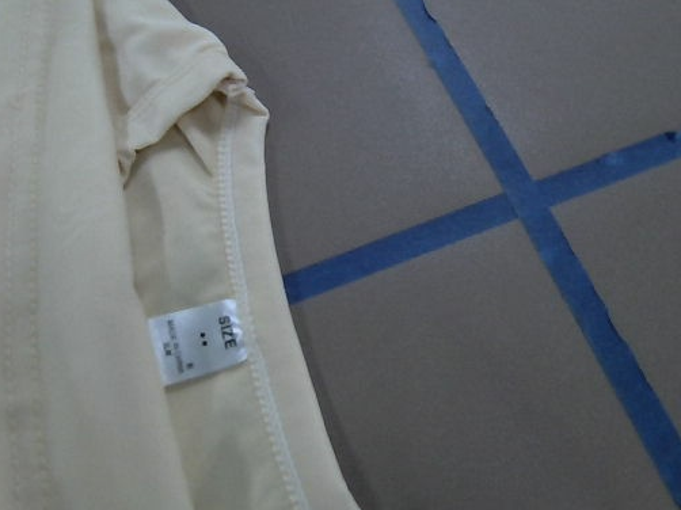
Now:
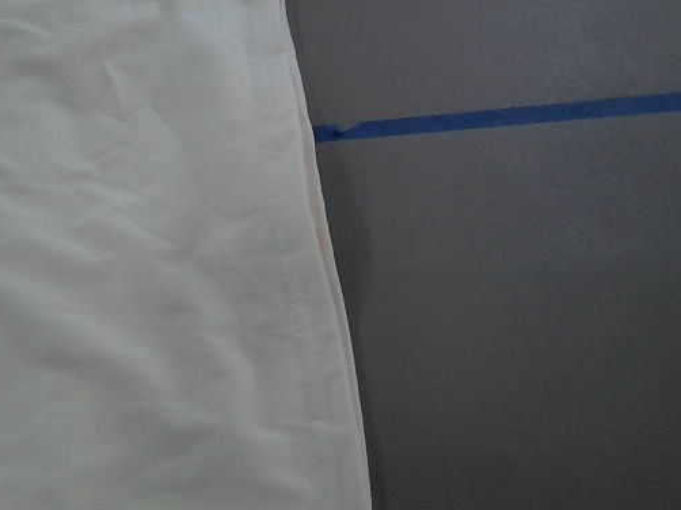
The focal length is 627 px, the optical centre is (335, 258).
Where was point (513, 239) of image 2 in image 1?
out of view
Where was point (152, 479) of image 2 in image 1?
out of view
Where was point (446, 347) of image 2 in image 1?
out of view
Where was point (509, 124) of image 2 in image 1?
out of view
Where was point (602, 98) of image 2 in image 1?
out of view
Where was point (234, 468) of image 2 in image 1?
out of view
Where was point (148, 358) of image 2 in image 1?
out of view
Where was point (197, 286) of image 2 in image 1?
out of view
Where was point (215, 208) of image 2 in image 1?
out of view
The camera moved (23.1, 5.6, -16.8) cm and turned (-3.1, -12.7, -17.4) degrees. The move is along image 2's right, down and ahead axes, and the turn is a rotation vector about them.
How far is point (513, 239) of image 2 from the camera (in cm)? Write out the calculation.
Match in image 1: out of view, so can't triangulate
Depth by eye ≈ 28.7 cm
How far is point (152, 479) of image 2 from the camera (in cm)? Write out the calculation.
Match in image 1: out of view, so can't triangulate
Depth by eye ≈ 27.3 cm
